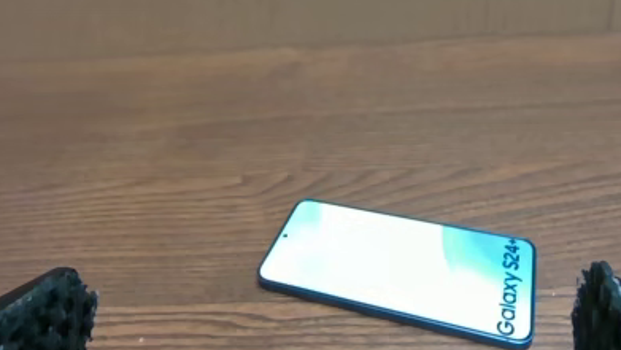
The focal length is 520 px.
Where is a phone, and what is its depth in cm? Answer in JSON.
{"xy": [428, 274], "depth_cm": 29.9}
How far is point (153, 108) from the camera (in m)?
0.508
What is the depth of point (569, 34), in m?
0.607
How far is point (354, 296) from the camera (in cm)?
29.0
